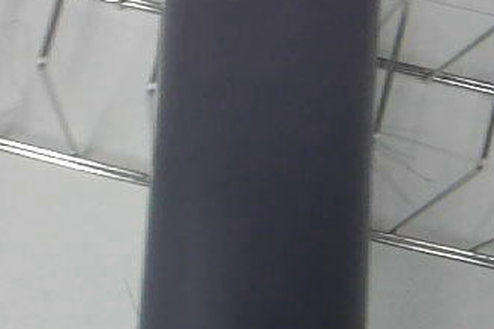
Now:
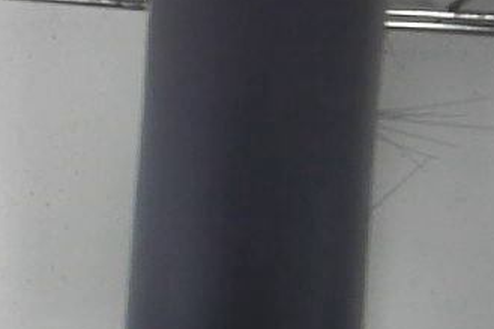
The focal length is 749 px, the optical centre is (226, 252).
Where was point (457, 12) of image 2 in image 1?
[474, 253]
